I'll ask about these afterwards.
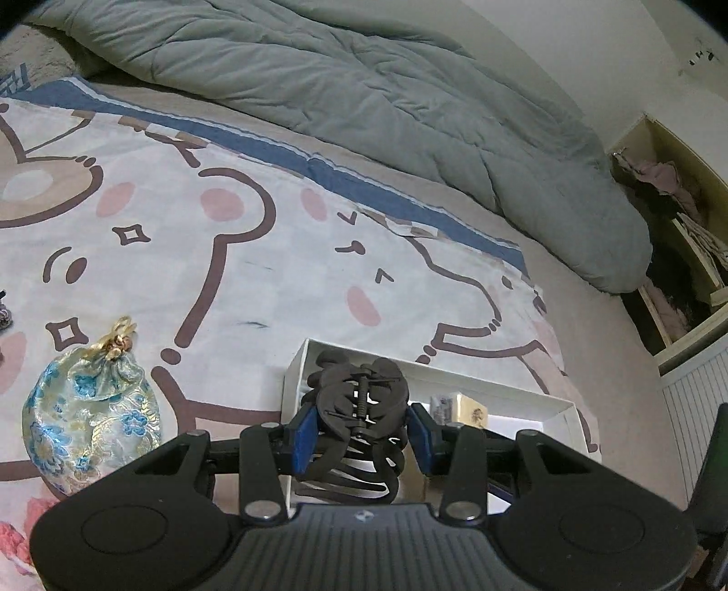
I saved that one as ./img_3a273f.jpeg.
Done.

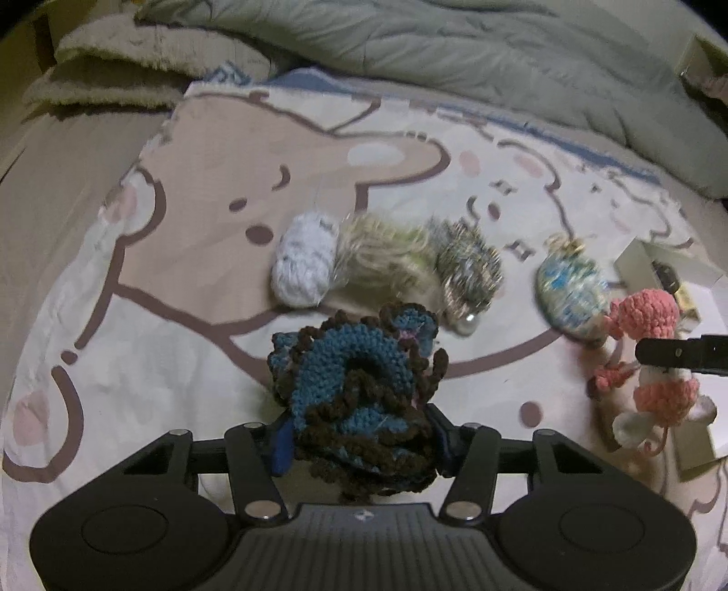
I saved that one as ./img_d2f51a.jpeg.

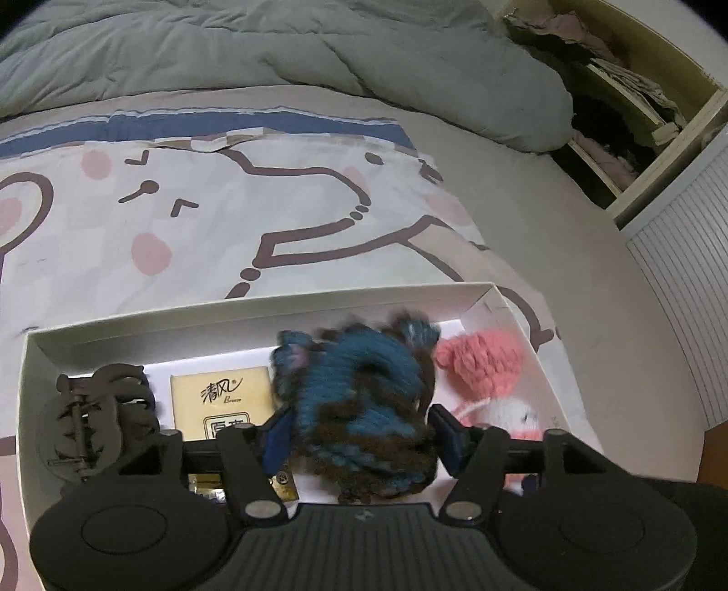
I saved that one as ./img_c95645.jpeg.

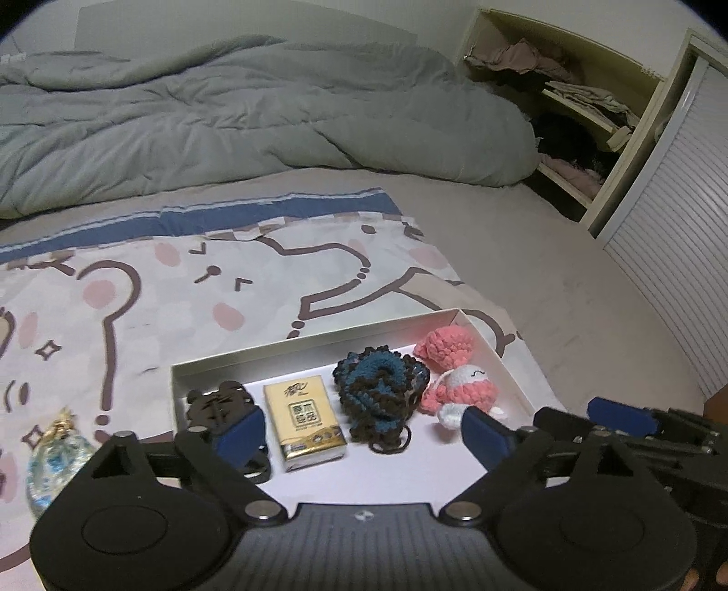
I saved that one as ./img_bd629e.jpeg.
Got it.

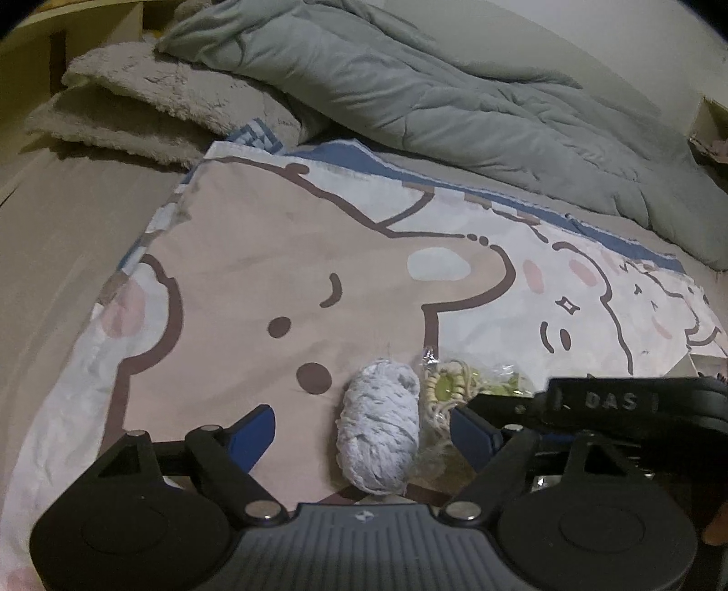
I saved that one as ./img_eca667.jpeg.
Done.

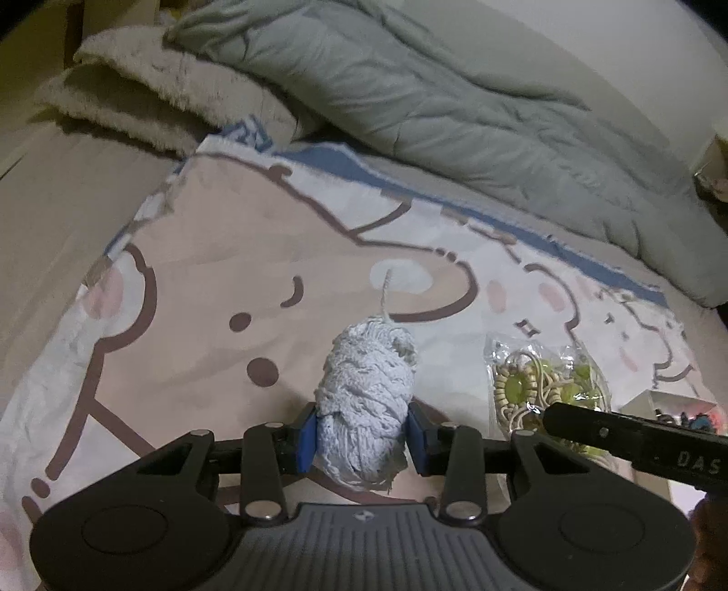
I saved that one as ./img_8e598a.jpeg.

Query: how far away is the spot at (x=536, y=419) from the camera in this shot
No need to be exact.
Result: I'd estimate 17 cm.
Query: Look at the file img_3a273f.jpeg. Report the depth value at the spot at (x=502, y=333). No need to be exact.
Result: Its depth is about 41 cm.
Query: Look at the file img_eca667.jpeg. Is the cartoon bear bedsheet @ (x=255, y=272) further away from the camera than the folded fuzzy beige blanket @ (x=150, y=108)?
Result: No
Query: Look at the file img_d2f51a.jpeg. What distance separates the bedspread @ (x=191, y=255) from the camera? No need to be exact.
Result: About 26 cm.
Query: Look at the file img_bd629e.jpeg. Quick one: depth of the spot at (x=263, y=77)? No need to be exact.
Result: It's roughly 65 cm from the lens.
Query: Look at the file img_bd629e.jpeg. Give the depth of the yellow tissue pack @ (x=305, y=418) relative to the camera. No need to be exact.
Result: Somewhere near 28 cm.
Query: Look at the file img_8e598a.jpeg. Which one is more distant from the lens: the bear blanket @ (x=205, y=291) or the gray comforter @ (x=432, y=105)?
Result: The gray comforter.
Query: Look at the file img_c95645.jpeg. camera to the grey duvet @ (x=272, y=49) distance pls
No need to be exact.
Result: Roughly 38 cm.
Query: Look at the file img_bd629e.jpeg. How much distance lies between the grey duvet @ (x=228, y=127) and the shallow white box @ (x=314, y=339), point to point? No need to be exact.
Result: That's roughly 50 cm.
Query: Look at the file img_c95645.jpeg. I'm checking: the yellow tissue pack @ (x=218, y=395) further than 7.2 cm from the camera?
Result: Yes
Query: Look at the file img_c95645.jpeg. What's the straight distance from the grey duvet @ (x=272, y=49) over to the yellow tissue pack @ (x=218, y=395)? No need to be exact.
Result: Roughly 53 cm in a straight line.
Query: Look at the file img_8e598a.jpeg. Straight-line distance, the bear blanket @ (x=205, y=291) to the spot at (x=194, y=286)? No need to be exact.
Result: Approximately 1 cm.
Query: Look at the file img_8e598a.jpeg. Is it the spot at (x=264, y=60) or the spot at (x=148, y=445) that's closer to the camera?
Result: It looks like the spot at (x=148, y=445) is nearer.
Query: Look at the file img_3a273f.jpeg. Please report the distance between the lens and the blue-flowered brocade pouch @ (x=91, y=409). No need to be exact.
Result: Around 14 cm.
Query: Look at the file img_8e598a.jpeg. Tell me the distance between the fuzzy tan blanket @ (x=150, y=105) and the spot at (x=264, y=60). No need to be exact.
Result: Roughly 18 cm.
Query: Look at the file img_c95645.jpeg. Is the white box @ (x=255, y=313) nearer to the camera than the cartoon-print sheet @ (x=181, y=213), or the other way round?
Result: Closer: the white box
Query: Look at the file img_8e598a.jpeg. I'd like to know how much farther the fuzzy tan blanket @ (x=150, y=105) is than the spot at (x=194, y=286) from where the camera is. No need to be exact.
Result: Approximately 8 cm.
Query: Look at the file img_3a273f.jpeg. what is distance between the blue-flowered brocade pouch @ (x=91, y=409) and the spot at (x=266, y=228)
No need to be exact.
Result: 23 cm
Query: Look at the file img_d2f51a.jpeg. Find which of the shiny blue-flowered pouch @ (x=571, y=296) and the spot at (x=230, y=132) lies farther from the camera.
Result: The spot at (x=230, y=132), it's more distant.
